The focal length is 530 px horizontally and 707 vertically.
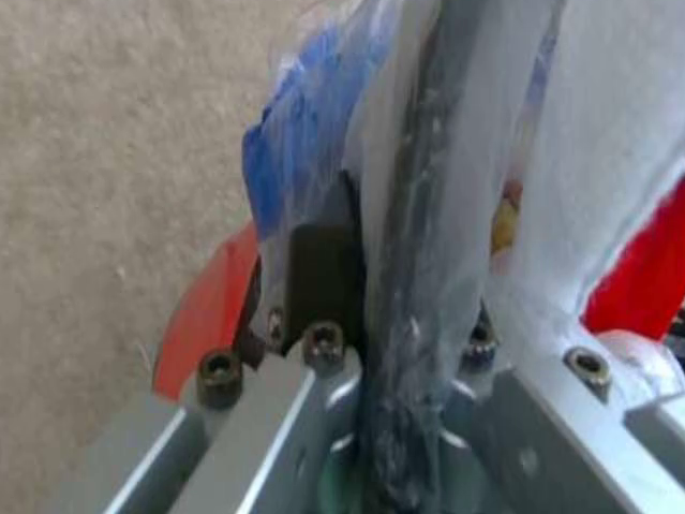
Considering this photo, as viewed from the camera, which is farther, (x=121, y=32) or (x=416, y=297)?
(x=121, y=32)

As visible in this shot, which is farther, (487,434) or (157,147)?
(157,147)

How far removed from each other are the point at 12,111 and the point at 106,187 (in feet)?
0.255

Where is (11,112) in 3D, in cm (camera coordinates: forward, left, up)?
(36.7, 24.2, 7.9)

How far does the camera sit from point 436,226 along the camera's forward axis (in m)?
0.092

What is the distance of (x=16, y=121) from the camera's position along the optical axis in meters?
0.367

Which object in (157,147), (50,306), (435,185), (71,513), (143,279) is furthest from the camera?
(157,147)

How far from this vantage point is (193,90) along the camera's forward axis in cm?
45.2

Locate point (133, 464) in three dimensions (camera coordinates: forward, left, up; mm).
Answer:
(73, 29, -21)

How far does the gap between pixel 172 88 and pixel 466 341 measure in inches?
15.84

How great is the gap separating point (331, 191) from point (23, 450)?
29.1 centimetres

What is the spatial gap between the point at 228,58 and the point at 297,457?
0.445m

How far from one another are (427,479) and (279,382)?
3.1 cm

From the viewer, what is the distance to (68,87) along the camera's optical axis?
0.394 meters

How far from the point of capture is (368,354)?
9.7 centimetres

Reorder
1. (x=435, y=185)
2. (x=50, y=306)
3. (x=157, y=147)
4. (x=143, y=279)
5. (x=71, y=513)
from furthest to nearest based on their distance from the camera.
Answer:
(x=157, y=147)
(x=143, y=279)
(x=50, y=306)
(x=435, y=185)
(x=71, y=513)

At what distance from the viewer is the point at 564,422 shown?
79mm

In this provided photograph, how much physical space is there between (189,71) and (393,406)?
0.416 m

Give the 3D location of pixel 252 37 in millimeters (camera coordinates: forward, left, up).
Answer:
(505, 88, 163)

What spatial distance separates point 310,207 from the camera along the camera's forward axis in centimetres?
12.2

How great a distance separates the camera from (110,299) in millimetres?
367

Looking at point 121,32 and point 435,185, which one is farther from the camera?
point 121,32

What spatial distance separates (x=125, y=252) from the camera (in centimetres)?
38.2
